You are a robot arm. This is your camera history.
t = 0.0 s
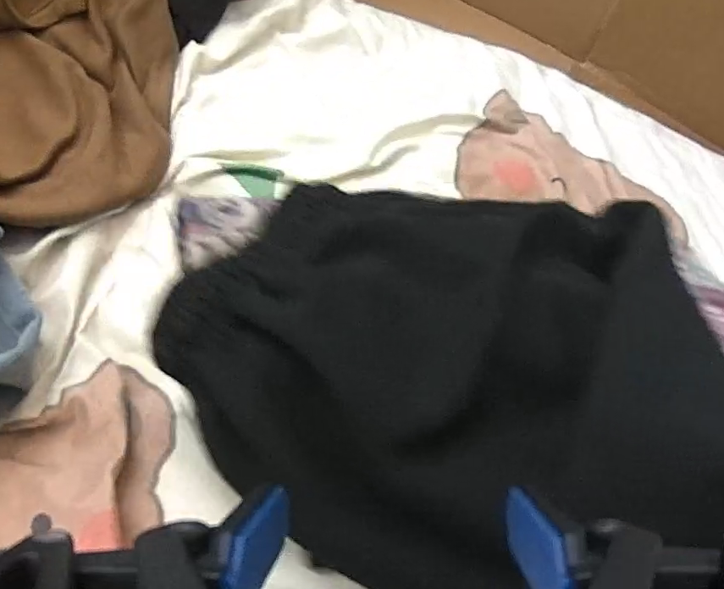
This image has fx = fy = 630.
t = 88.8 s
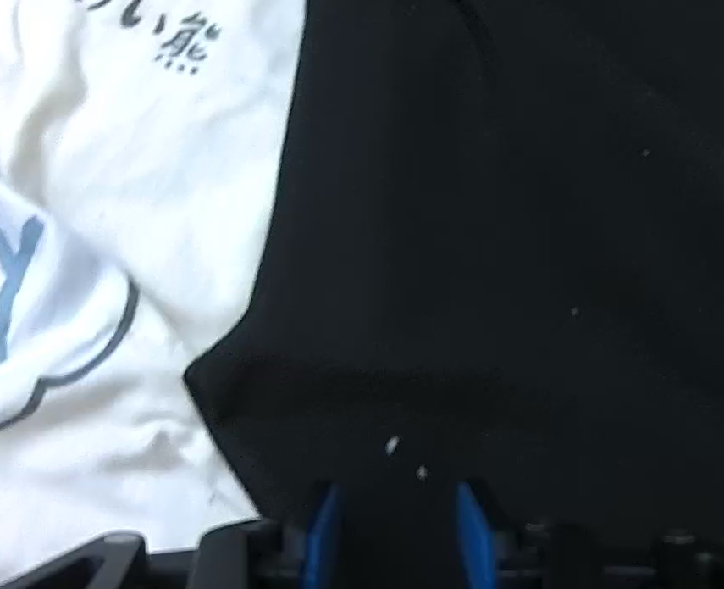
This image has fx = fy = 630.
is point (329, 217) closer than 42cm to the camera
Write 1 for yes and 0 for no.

1

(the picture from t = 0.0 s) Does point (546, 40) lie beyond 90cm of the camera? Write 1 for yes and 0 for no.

0

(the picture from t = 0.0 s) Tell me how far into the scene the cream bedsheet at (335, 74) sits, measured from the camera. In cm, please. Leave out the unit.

46.9

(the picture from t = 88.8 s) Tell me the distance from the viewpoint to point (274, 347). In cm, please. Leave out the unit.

18.3

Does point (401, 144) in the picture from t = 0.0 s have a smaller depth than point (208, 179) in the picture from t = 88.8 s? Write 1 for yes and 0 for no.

0

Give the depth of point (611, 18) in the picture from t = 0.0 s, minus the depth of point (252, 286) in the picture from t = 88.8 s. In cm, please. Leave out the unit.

39.6

